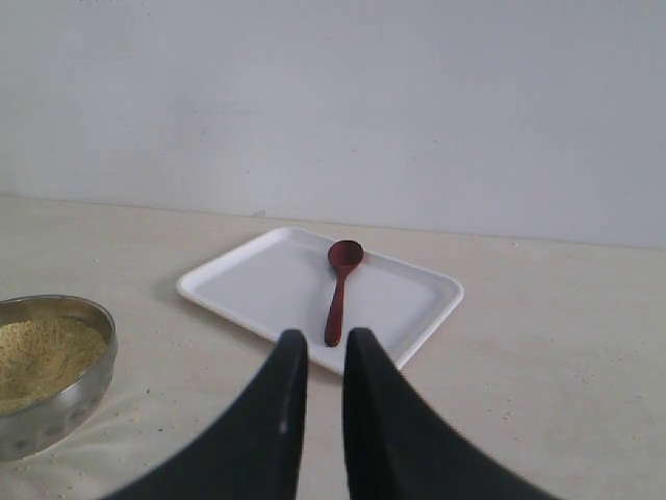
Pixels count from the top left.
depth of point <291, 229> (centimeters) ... 66.5
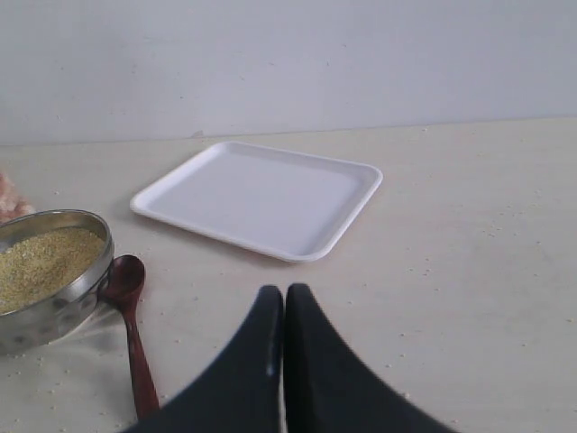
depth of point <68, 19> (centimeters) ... 61.9
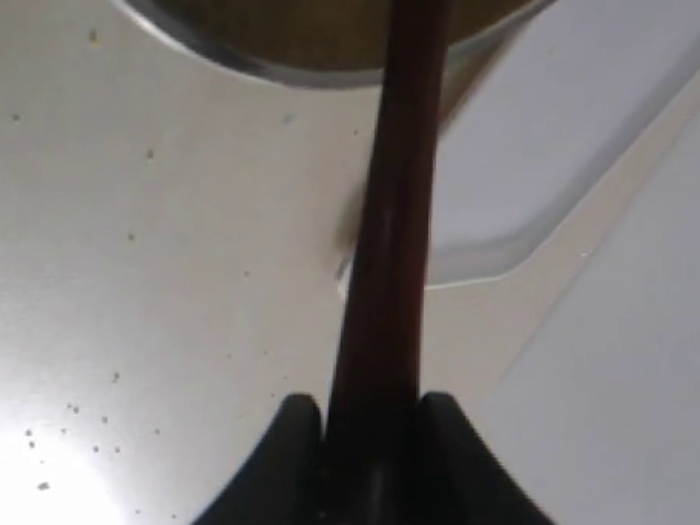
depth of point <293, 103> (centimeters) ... 22.7
